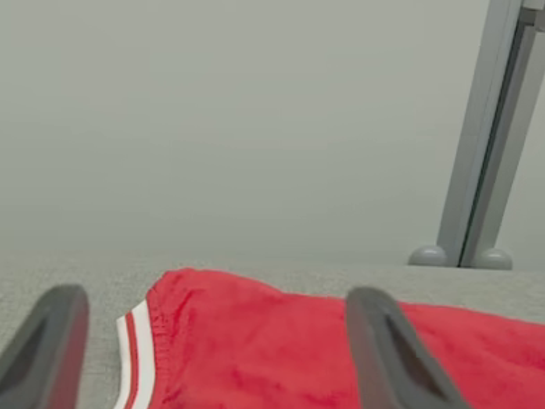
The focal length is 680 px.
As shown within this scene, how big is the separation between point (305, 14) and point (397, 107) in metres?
0.130

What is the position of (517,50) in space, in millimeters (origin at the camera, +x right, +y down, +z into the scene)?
(241, -150, 691)

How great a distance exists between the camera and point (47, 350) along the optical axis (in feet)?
0.281

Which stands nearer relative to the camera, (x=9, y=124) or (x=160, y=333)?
(x=160, y=333)

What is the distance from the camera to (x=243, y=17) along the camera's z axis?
2.142 feet

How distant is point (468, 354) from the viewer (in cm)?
28.1

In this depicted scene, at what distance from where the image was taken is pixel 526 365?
0.286 metres

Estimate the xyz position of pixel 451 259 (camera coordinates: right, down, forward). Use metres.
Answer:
(0.199, 0.063, 0.764)

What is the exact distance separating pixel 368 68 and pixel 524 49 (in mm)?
153

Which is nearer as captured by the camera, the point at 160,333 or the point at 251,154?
the point at 160,333

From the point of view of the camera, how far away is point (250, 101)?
685mm

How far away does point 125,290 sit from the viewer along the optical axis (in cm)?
38.1

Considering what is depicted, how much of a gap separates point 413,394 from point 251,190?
0.643 m

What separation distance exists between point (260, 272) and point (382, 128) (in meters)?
0.320

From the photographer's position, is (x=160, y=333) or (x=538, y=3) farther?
(x=538, y=3)

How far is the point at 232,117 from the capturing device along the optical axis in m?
0.690

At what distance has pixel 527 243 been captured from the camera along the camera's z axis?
764 mm

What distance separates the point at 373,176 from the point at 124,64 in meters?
0.278

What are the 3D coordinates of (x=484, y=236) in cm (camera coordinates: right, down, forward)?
(23.4, 3.7, 76.0)

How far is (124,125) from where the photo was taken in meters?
0.691

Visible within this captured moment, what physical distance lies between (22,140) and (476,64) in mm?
460
